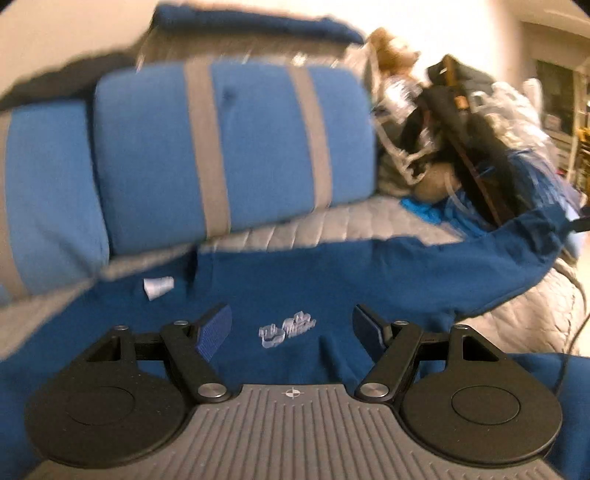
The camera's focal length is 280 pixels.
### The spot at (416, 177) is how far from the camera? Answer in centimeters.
54.2

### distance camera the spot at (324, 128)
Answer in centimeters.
47.2

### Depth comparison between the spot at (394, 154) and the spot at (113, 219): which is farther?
spot at (394, 154)

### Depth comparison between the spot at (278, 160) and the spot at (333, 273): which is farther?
spot at (278, 160)

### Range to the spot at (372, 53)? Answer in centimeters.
60.2

